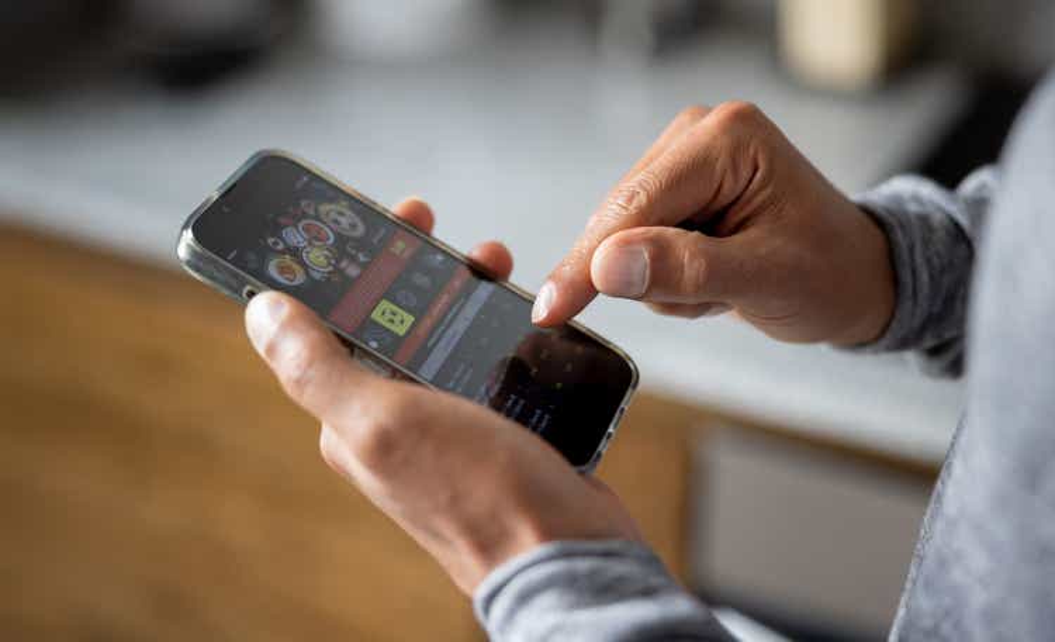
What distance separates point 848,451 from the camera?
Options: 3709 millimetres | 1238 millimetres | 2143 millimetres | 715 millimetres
715 millimetres
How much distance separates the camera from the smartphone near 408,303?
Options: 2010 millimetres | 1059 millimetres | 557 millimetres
557 millimetres
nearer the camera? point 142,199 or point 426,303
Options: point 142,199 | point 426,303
point 426,303
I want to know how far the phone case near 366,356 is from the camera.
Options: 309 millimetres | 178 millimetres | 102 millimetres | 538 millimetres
538 millimetres
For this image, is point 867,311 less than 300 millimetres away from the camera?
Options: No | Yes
No
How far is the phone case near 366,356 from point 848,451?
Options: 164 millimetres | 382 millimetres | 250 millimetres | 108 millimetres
250 millimetres
